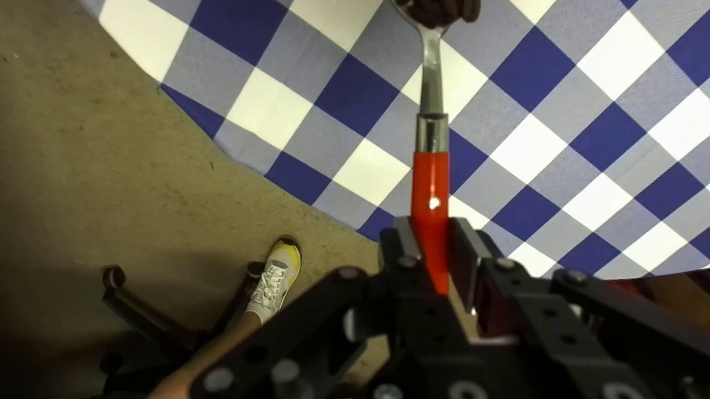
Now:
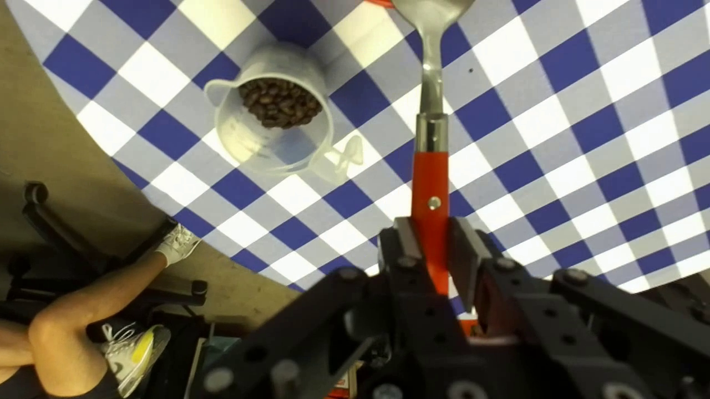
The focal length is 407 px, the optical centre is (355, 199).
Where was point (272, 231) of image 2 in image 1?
hidden
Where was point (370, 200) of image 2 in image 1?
[568, 65]
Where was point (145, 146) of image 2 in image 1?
[209, 51]
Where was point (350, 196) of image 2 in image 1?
[534, 65]
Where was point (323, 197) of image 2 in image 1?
[489, 79]
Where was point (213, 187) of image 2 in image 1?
[319, 104]
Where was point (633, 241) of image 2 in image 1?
out of view
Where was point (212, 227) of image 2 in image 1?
[326, 182]
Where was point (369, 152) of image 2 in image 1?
out of view
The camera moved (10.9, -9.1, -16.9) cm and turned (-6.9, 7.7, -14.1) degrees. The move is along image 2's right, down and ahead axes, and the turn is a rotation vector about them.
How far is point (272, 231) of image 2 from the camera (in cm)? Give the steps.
Match in image 1: hidden, so can't triangulate
Estimated depth: about 47.5 cm
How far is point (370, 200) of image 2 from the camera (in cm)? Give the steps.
Match in image 1: (568, 65)
Lens distortion: small
Corrected for the turn = (568, 65) rotated by (6.9, -7.7, 14.1) degrees = (540, 68)
Disparity in x = 540 - 370 = 170 px
Pixels from centre = 540 - 355 = 185 px
Depth = (focal length * move right - pixels from centre * move ahead) / disparity = (407 * 10.9 - 185 * (-16.9)) / 170 = (4436.3 - (-3126.5)) / 170 = 7562.8 / 170 = 44.5 cm
